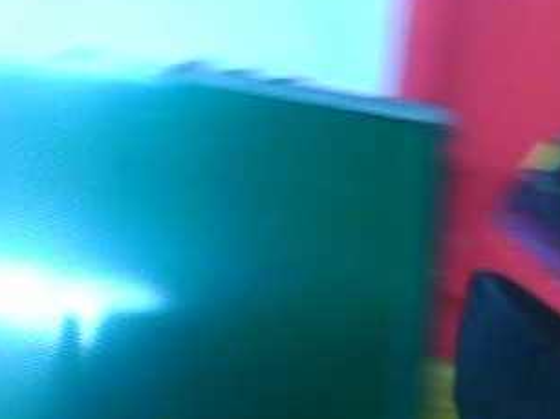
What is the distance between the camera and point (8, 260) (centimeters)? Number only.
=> 24.0
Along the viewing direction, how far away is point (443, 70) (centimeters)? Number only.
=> 33.9
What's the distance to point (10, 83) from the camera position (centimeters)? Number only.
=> 24.6
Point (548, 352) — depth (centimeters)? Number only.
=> 10.0
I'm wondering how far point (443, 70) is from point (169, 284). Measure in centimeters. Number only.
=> 14.9
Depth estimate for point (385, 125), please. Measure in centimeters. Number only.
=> 25.8
